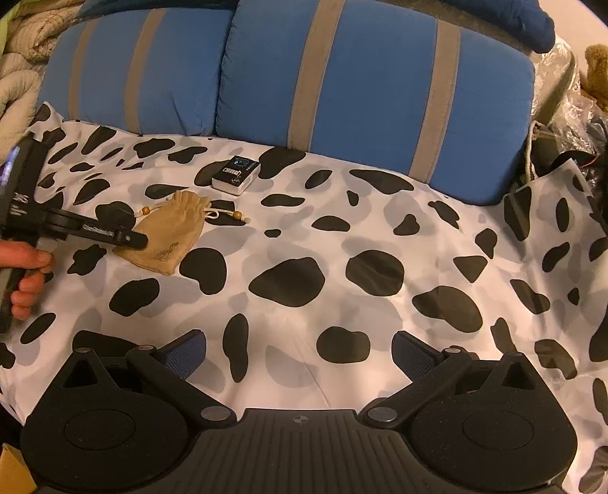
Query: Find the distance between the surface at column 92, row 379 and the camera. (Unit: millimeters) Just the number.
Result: 60
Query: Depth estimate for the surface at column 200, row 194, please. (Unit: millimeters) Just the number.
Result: 404
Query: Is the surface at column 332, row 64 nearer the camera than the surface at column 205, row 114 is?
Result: Yes
